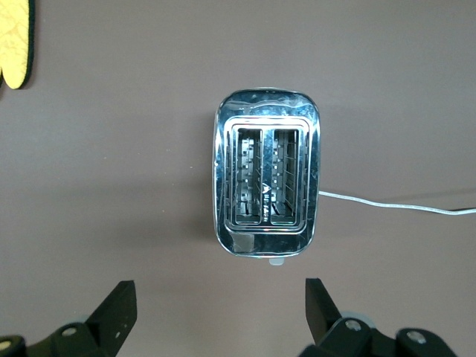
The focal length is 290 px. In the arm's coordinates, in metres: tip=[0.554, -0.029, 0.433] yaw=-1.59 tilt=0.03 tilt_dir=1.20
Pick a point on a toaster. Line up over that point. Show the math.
Toaster: at (268, 182)
Spot straight below the gripper: (235, 201)
Gap right in the picture ≈ 0.049 m
Gap up in the picture ≈ 0.028 m
Picture right, in the arm's axes = (cos(yaw), sin(yaw)) = (cos(-1.59), sin(-1.59)) = (-0.019, -1.000)
Picture up, in the arm's axes = (-sin(yaw), cos(yaw)) = (1.000, -0.019)
Move = gap right × picture right + gap up × picture up = 0.049 × (-0.019, -1.000) + 0.028 × (1.000, -0.019) = (0.027, -0.050) m
Goal = tip + move = (0.554, -0.029) + (0.027, -0.050) = (0.581, -0.079) m
Distance to move = √(0.027² + (-0.050)²) = 0.057 m
Lined up already (within 0.02 m)? 0.057 ≥ 0.02, so no
